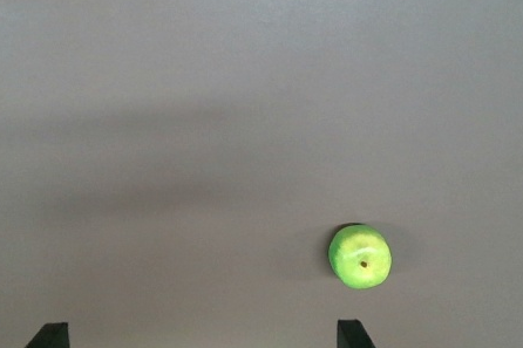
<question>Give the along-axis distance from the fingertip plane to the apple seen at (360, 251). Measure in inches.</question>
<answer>15.8</answer>
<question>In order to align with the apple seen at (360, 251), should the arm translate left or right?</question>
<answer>right</answer>
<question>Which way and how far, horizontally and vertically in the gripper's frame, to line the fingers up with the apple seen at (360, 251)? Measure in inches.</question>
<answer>6.9 to the right / 3.8 down</answer>
